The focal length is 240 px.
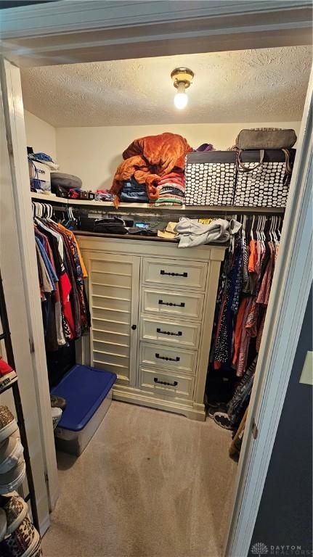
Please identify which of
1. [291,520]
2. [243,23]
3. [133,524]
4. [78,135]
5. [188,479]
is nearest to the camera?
[243,23]

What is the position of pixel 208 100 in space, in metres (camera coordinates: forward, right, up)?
(1.70, 0.37, 1.27)

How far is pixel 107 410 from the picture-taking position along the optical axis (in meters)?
2.13

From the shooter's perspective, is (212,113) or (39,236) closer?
(39,236)

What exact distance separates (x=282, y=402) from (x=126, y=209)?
197cm

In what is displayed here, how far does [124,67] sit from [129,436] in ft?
8.32

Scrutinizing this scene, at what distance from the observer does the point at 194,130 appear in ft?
6.92

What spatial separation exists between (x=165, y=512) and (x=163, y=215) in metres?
2.15

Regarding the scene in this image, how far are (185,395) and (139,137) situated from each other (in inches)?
93.7

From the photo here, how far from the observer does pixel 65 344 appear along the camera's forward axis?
1.80m

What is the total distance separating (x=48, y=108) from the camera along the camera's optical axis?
195 centimetres

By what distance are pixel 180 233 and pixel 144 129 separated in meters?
1.14

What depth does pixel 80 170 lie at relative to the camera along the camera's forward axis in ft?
7.93

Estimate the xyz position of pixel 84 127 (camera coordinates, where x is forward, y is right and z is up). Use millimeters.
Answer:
(2303, -697, 1467)

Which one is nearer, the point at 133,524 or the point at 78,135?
the point at 133,524

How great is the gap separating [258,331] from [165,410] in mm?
1112

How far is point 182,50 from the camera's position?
75 cm

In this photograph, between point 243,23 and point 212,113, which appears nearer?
point 243,23

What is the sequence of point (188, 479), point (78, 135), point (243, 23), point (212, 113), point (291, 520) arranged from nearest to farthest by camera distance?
point (243, 23) → point (291, 520) → point (188, 479) → point (212, 113) → point (78, 135)

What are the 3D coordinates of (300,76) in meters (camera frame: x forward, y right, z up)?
(1.37, 0.83, 1.17)

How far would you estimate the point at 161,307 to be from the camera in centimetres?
199

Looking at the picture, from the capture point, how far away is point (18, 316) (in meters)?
1.03

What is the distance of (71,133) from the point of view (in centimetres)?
234
